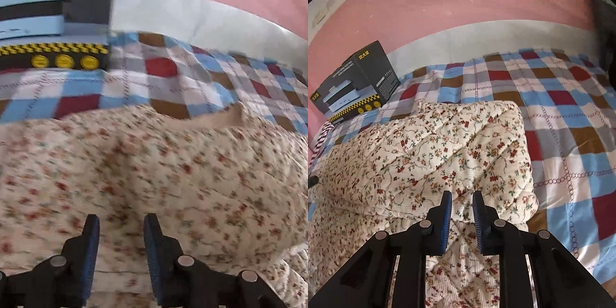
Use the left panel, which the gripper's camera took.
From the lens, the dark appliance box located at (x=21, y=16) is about 282 mm away.
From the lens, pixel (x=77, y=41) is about 354 mm away.
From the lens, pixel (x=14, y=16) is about 277 mm away.
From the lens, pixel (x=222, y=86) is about 461 mm away.
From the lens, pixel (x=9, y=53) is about 334 mm away.
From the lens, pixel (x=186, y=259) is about 78 mm away.
